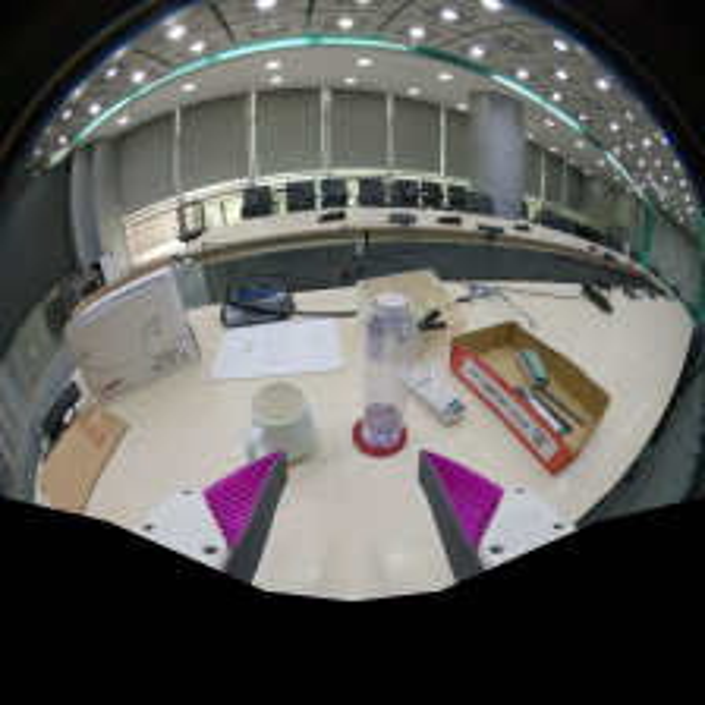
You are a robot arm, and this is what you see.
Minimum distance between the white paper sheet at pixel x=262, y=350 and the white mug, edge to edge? about 14.3 centimeters
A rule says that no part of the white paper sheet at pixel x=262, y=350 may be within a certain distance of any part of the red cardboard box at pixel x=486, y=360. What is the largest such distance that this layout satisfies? about 22.2 centimeters
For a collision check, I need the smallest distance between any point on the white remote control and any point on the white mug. about 19.7 centimeters
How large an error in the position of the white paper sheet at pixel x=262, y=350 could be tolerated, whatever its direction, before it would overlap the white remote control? about 14.7 centimeters
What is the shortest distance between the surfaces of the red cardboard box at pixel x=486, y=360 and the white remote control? about 5.2 centimeters
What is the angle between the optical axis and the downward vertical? about 52°
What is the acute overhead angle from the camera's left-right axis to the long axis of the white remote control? about 53°
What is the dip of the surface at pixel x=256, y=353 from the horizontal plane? about 0°
